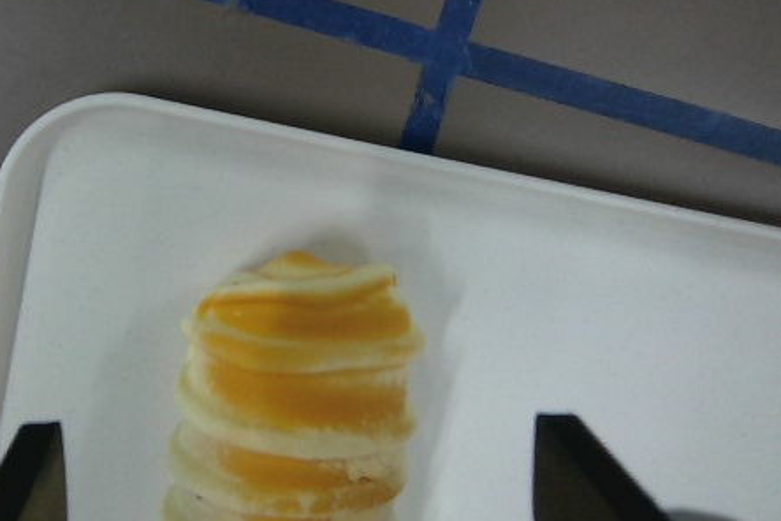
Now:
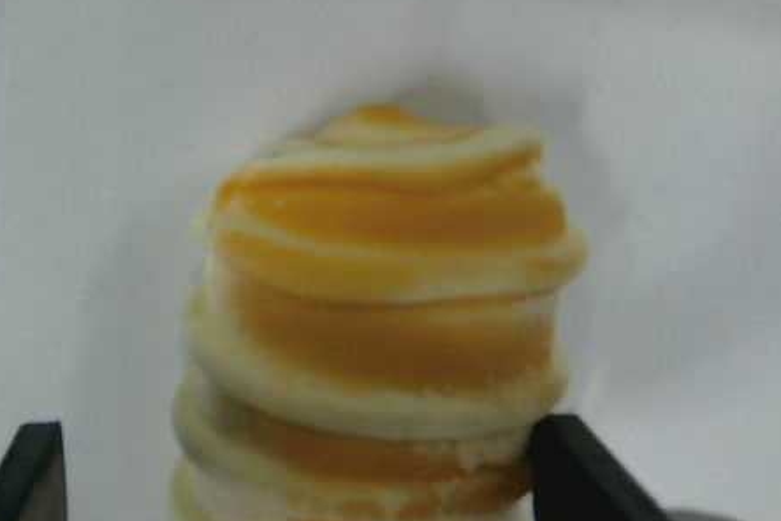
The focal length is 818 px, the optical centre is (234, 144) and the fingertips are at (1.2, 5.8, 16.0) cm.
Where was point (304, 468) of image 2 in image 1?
[252, 479]
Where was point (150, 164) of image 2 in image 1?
[145, 290]
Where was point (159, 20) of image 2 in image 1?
[156, 200]
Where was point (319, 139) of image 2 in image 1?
[260, 274]
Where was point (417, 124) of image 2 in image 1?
[319, 264]
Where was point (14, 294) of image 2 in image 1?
[45, 376]
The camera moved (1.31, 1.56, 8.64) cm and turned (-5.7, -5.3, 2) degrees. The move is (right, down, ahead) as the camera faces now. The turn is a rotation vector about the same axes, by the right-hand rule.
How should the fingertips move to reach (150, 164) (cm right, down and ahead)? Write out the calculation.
Match in image 1: (145, 290)
Lens distortion: small
Without the rotation = (145, 290) rotated by (5.7, 5.3, -2) degrees = (225, 208)
Shift in x = 225 - 150 = 75 px
Pixels from centre = 225 - 234 = -9 px
Depth = (focal length × move right - pixels from centre × move ahead) / shift = (818 × 1.31 - (-9) × 8.64) / 75 = (1071.58 - (-77.76)) / 75 = 1149.34 / 75 = 15.3 cm
Right of the camera = (x - centre x) × depth / focal length = (150 - 234) × 15.3 / 818 = -1.6 cm
Down from the camera = (y - centre y) × depth / focal length = (164 - 144) × 15.3 / 818 = 0.4 cm
From the fingertips = (right, down, depth) - fingertips = (-1.6, 0.4, 15.3) - (1.2, 5.8, 16.0) = (-2.8, -5.4, -0.7) cm
Is that point where the fingertips would close? no
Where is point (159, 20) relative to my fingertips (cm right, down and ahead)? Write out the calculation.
Match in image 1: (156, 200)
Lens distortion: small
Without the rotation = (156, 200) rotated by (5.7, 5.3, -2) degrees = (233, 120)
Shift in y = 120 - 20 = 100 px
Pixels from centre = 120 - 144 = -24 px
Depth = (focal length × move down - pixels from centre × move ahead) / shift = (818 × 1.56 - (-24) × 8.64) / 100 = (1276.08 - (-207.36)) / 100 = 1483.44 / 100 = 14.8 cm
Right of the camera = (x - centre x) × depth / focal length = (159 - 234) × 14.8 / 818 = -1.4 cm
Down from the camera = (y - centre y) × depth / focal length = (20 - 144) × 14.8 / 818 = -2.2 cm
From the fingertips = (right, down, depth) - fingertips = (-1.4, -2.2, 14.8) - (1.2, 5.8, 16.0) = (-2.6, -8.0, -1.2) cm
Is that point where the fingertips would close? no
